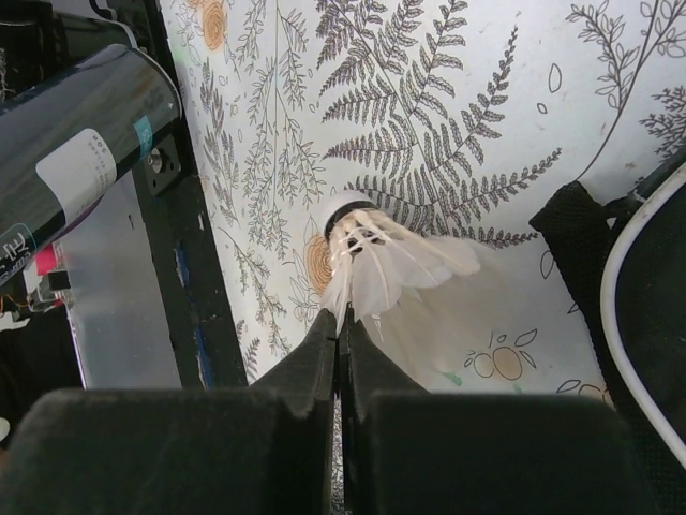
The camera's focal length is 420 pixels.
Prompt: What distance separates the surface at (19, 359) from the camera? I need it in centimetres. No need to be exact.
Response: Seen from the camera, the surface at (19, 359) lies at a depth of 96 cm.

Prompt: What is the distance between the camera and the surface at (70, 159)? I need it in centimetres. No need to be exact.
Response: The image puts the surface at (70, 159) at a depth of 22 cm.

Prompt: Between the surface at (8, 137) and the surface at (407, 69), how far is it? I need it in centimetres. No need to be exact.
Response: Taking depth into account, the surface at (407, 69) and the surface at (8, 137) are 19 cm apart.

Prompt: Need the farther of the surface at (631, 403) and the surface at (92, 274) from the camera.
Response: Between the surface at (631, 403) and the surface at (92, 274), the more distant from the lens is the surface at (92, 274).

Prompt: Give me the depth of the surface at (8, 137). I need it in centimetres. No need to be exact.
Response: The camera is separated from the surface at (8, 137) by 20 cm.

